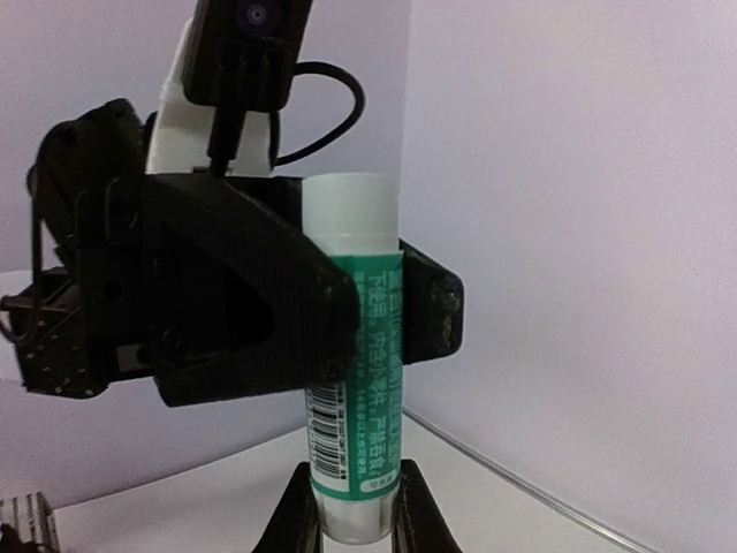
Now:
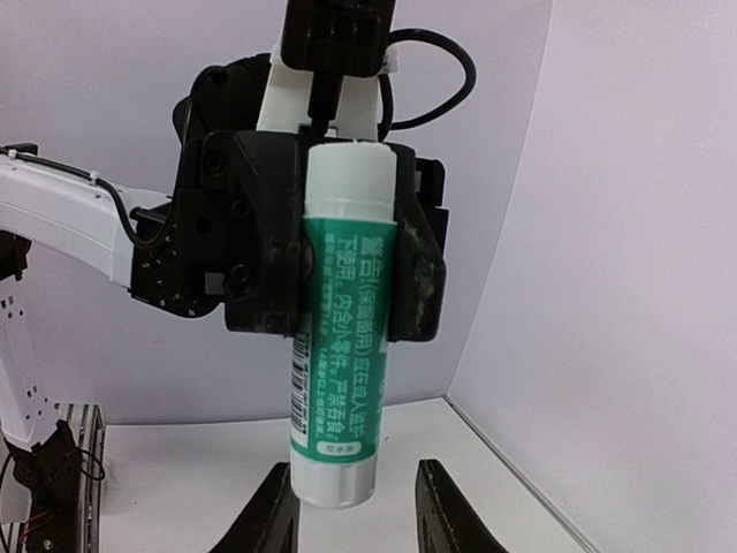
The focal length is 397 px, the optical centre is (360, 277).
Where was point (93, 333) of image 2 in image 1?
[19, 419]
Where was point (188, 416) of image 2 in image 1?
[134, 478]
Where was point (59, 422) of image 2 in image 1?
[3, 526]
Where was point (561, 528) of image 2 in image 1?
[533, 500]
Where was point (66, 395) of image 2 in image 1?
[11, 486]
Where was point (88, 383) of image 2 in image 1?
[28, 469]
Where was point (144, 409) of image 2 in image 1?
[90, 482]
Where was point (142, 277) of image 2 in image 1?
moved
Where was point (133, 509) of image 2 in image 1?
out of view
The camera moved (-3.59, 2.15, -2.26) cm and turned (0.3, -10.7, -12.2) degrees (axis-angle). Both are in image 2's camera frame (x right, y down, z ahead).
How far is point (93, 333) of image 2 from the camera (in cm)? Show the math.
In image 1: (19, 419)
Lens distortion: too large to triangulate
Depth by eye ≈ 51.2 cm
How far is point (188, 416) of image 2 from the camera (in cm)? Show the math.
In image 1: (134, 478)
Lens distortion: too large to triangulate
Depth by eye ≈ 63.5 cm
